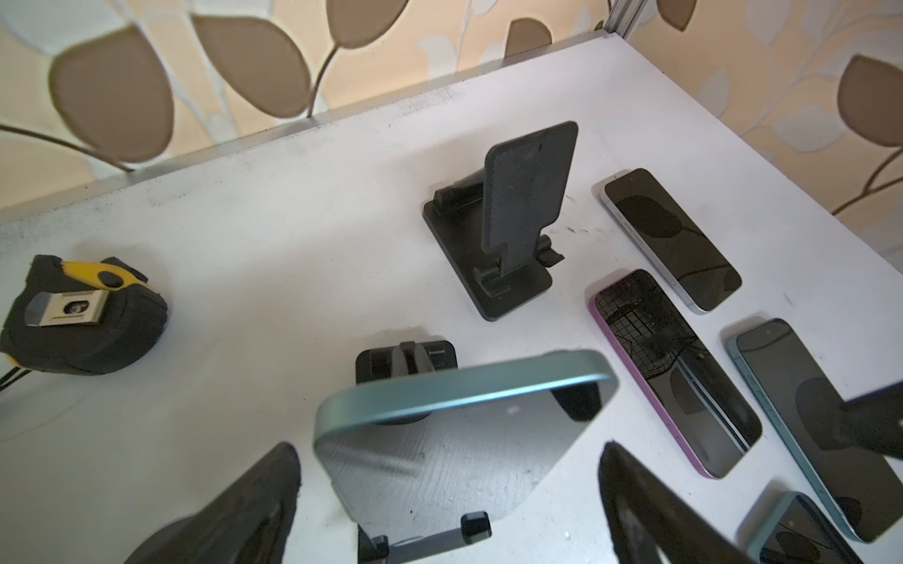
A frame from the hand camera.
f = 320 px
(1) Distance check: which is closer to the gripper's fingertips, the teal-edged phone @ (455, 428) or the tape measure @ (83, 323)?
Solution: the teal-edged phone
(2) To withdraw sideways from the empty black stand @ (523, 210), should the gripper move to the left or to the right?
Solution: left
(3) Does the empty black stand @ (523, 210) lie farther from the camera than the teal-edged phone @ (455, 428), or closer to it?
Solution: farther
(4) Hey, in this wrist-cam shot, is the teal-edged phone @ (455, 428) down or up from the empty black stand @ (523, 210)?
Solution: down
